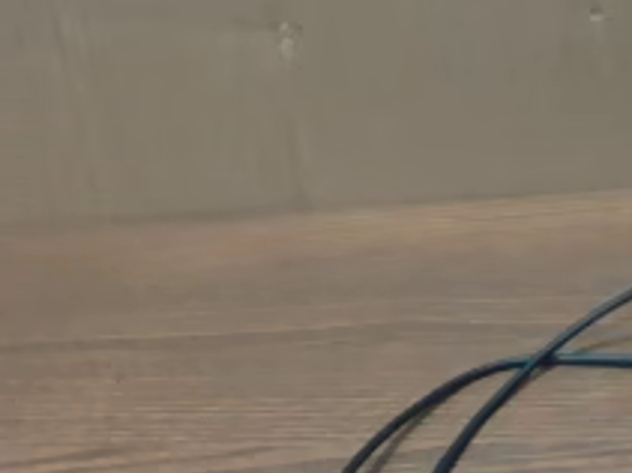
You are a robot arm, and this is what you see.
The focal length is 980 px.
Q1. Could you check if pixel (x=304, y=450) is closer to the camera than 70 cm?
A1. Yes

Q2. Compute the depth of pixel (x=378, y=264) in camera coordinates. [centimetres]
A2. 57.3 cm

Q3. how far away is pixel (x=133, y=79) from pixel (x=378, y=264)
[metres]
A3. 0.215 m

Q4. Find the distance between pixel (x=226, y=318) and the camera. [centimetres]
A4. 54.2 cm

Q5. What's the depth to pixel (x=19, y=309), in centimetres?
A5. 59.8 cm

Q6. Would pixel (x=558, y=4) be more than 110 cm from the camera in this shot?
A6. No

